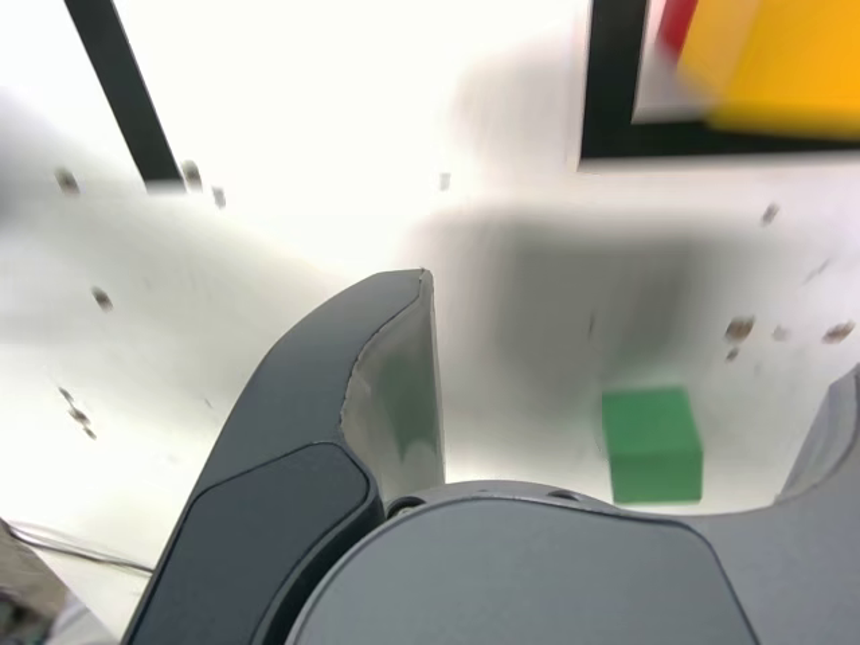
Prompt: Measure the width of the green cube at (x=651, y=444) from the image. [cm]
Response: 4.0 cm or so.

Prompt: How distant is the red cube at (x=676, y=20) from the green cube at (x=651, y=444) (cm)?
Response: Around 17.1 cm.

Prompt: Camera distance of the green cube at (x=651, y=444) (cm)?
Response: It's roughly 24.0 cm from the lens.

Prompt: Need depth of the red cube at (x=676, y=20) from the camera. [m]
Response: I'd say 0.168 m.

